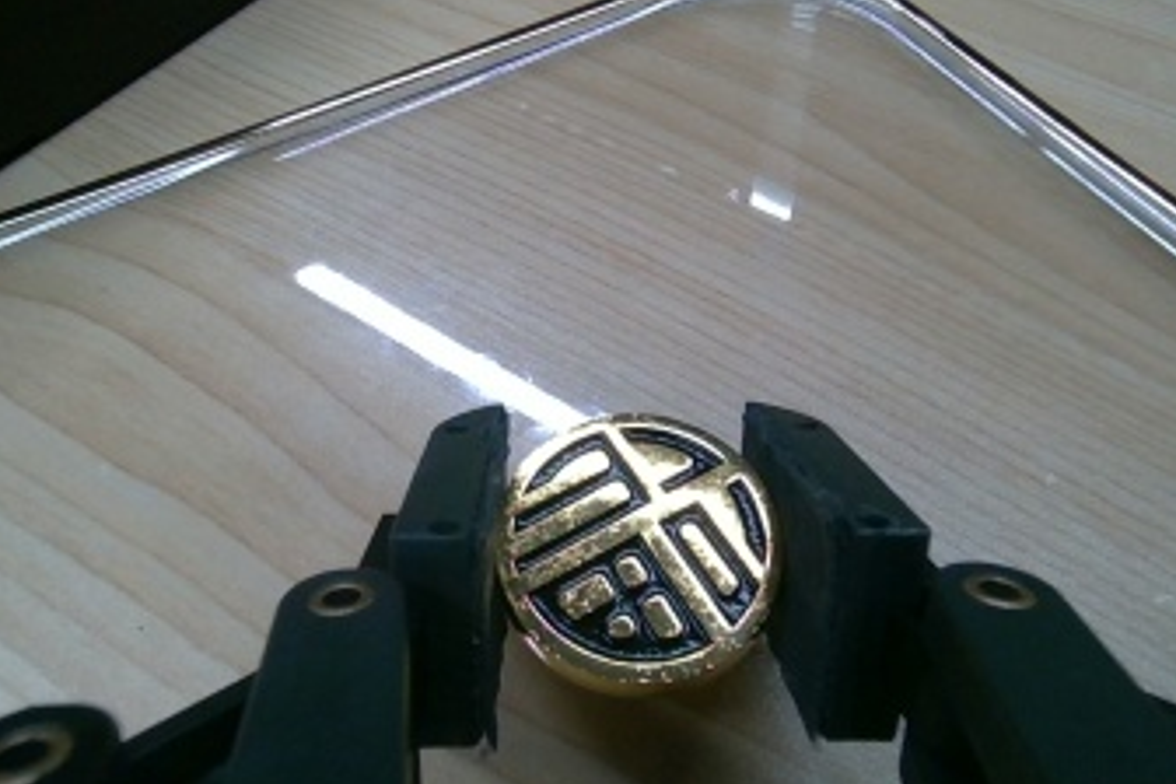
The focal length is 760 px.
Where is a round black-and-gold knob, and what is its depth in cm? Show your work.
Position in the image: (638, 565)
Endpoints: (637, 418), (637, 691)
Size in the image = 691 - 418 = 273 px
True size ~ 3.0 cm
Depth = focal length * true size / size in the image = 760 * 3.0 / 273 = 8.4 cm
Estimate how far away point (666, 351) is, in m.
0.135
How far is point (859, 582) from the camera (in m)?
0.069
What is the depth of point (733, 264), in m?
0.145
